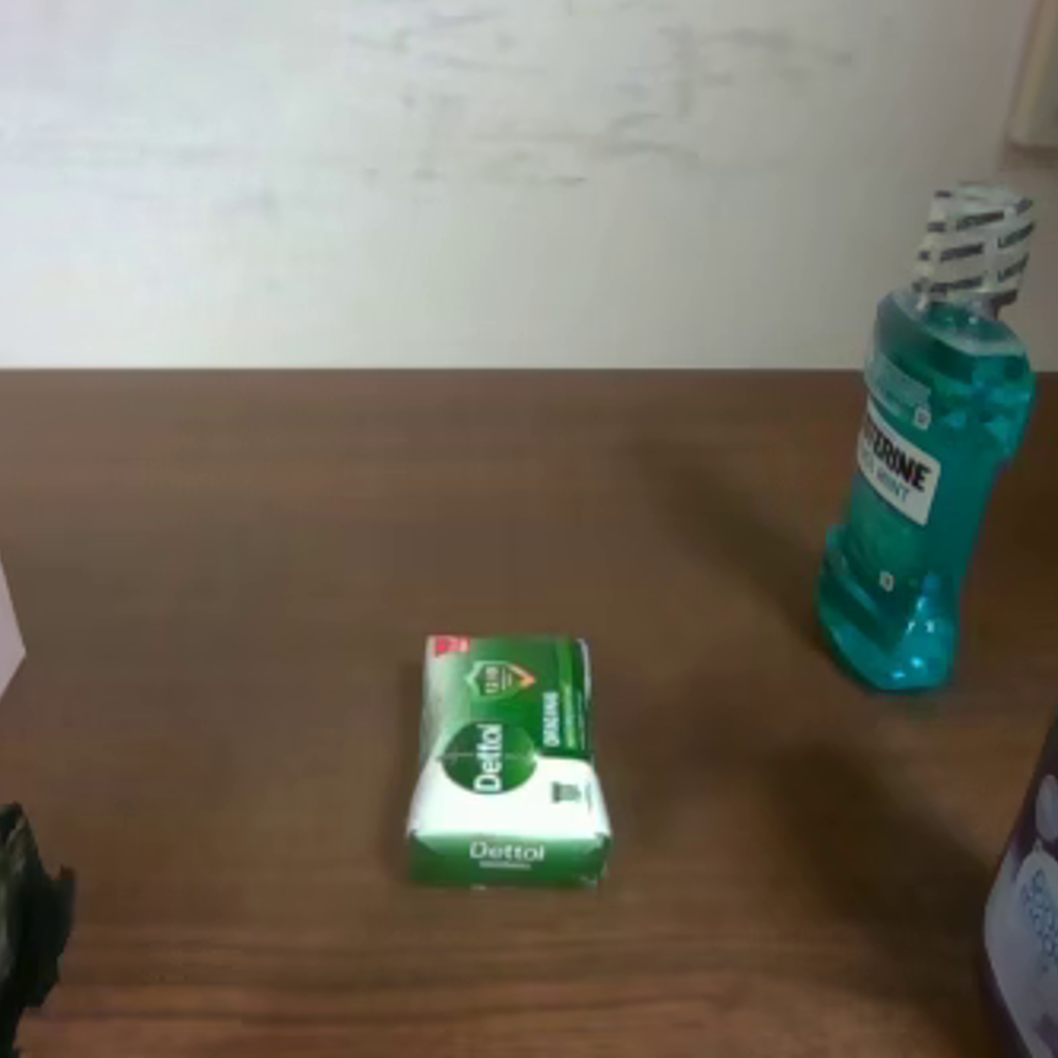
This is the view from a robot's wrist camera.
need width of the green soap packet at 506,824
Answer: ~50 millimeters
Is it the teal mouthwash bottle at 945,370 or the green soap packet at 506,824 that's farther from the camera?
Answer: the teal mouthwash bottle
